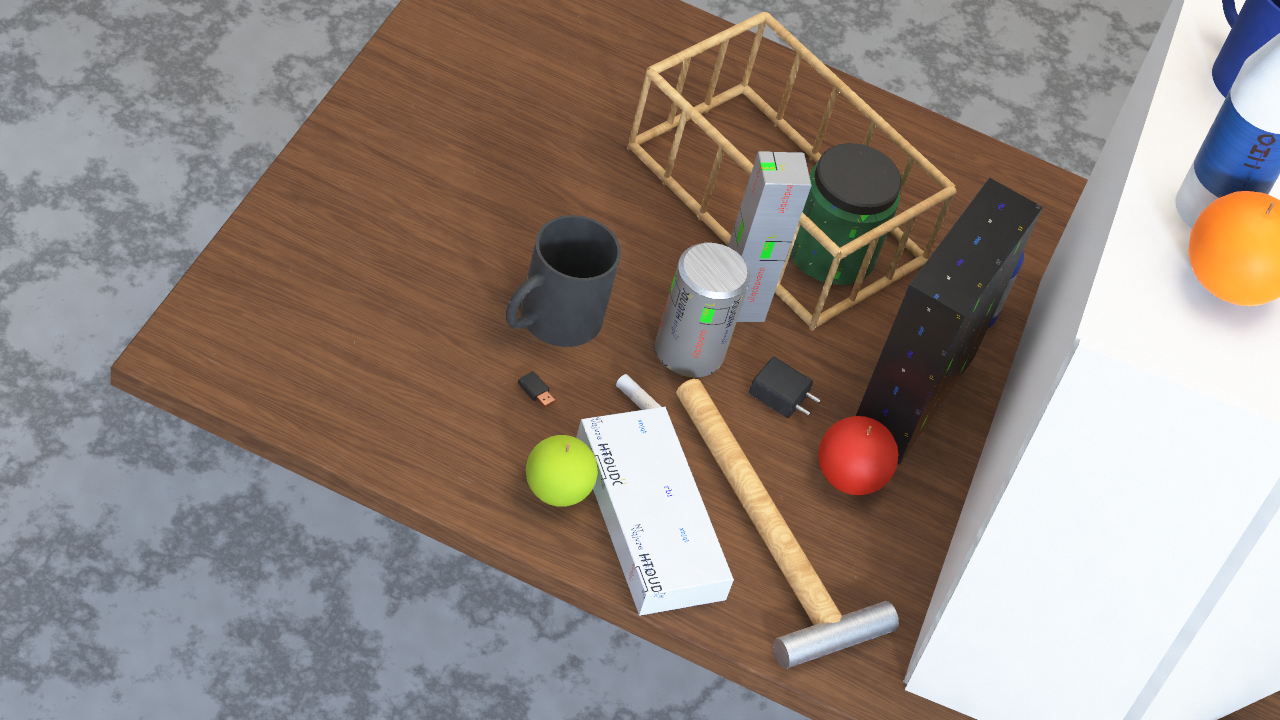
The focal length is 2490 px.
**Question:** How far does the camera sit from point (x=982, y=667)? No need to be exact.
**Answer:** Maybe 2.1 meters.

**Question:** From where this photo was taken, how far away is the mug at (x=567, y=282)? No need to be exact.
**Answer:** 2.2 meters or so.

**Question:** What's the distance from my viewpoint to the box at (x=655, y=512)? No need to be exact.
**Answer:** 2.1 meters from the camera.

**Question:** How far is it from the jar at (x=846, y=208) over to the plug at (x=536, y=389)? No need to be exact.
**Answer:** Somewhere around 0.3 meters.

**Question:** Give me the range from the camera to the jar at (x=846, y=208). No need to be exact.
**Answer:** I'd say 2.3 meters.

